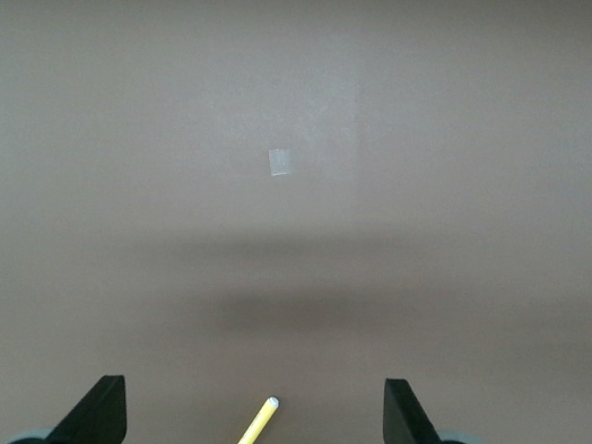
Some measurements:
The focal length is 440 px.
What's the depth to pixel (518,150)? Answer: That's 51.8 centimetres.
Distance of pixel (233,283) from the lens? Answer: That's 53.8 centimetres.
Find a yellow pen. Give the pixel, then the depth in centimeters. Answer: (247,438), 55.5 centimetres
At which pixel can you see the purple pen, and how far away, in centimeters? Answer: There isn't a purple pen in this view.
